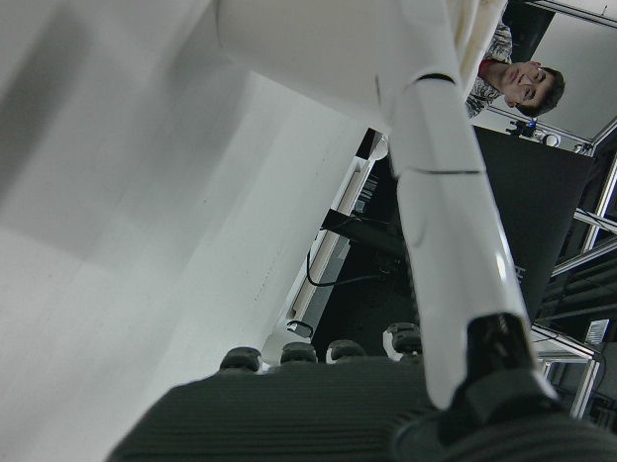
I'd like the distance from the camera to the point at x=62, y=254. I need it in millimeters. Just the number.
183

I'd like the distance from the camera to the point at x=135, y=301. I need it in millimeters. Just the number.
248

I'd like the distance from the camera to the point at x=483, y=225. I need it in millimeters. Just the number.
86

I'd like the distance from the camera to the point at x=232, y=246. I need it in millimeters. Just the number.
347

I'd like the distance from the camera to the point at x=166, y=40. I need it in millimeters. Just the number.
189

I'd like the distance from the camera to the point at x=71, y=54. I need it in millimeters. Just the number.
150

